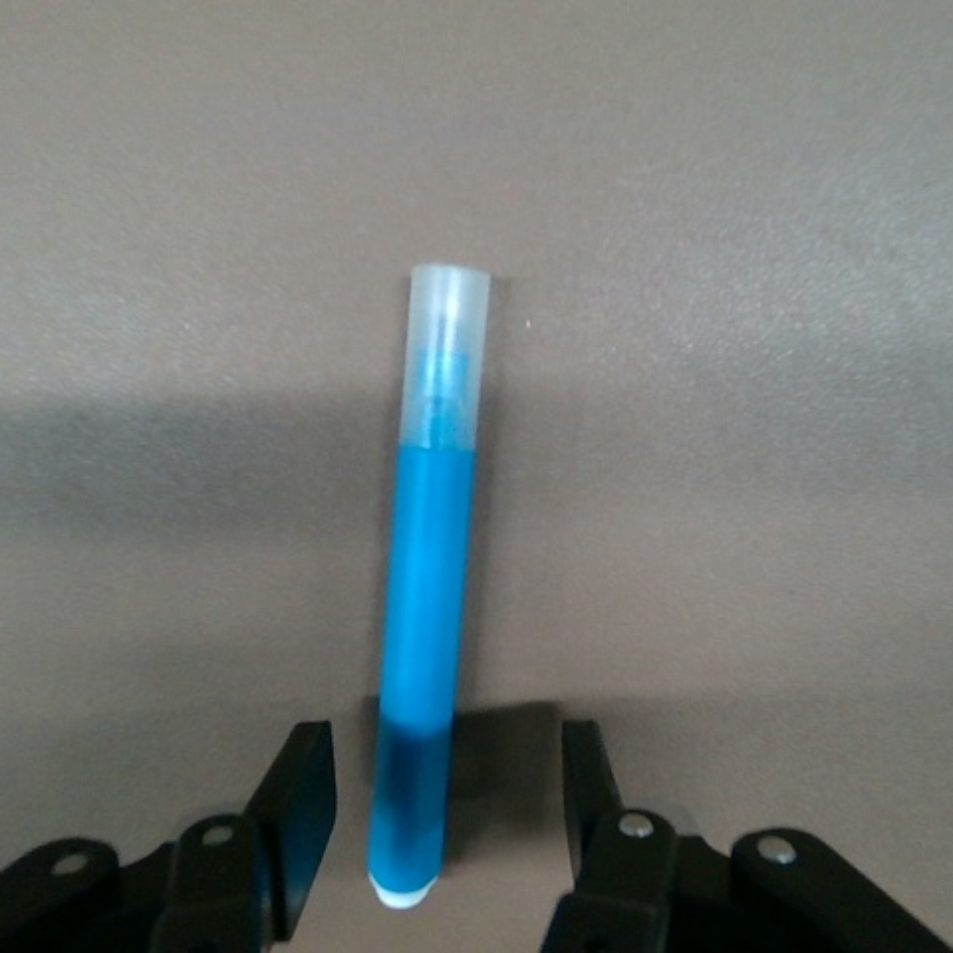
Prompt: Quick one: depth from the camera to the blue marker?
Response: About 5.6in

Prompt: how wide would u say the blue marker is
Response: About 0.6in

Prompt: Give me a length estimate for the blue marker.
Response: About 5.0in

